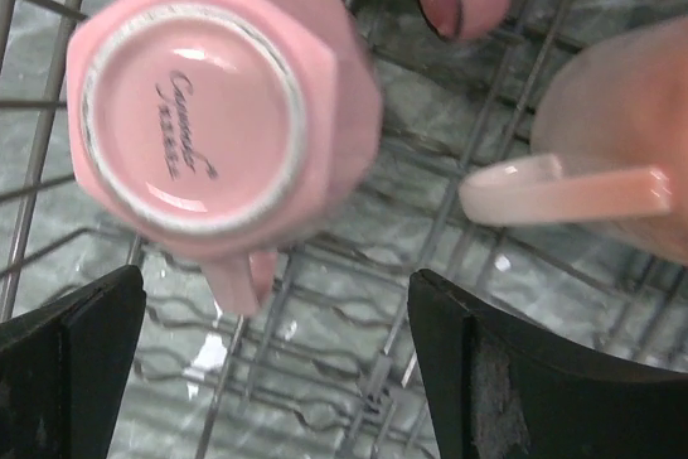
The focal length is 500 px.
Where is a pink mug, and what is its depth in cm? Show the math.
Position in the image: (224, 92)
Edges: (110, 6), (339, 203)
Size in the image = √((339 - 110)² + (203 - 6)²) = 302 px
Real size ≈ 6.2 cm
Distance = focal length · real size / size in the image = 500 · 6.2 / 302 = 10.3 cm
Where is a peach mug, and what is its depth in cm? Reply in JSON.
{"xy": [605, 168], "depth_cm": 15.9}
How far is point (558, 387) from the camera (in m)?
0.065
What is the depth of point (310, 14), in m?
0.101
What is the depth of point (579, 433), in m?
0.061
